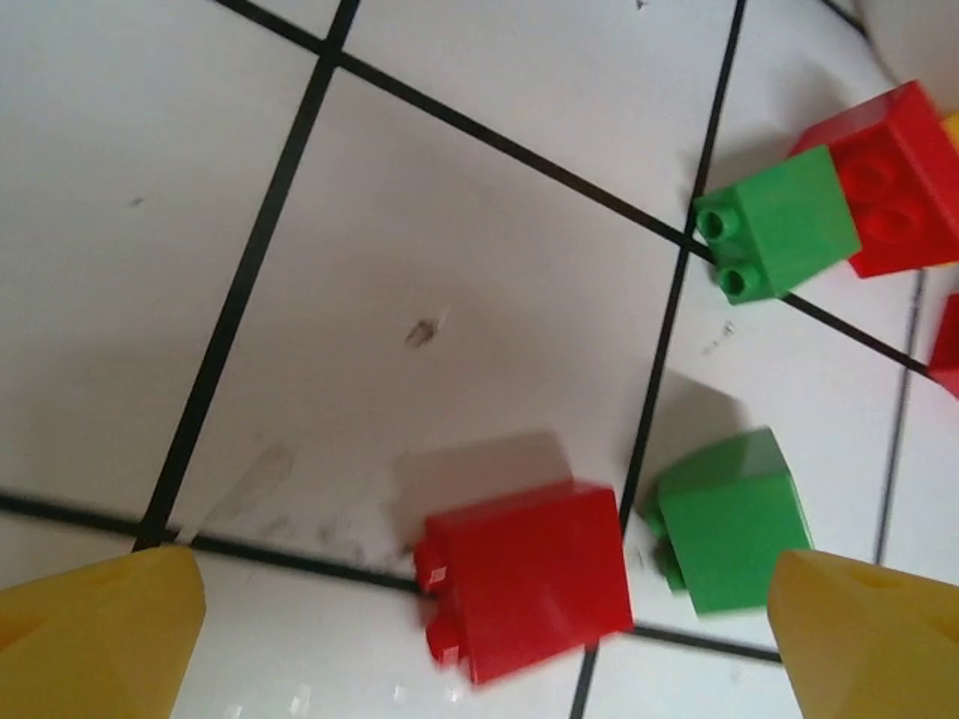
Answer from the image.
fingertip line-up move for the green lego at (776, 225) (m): 0.075 to the right, 0.037 up
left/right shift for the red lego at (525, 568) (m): 0.008 to the right
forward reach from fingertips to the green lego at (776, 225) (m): 0.083
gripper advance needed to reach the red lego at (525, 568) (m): 0.018
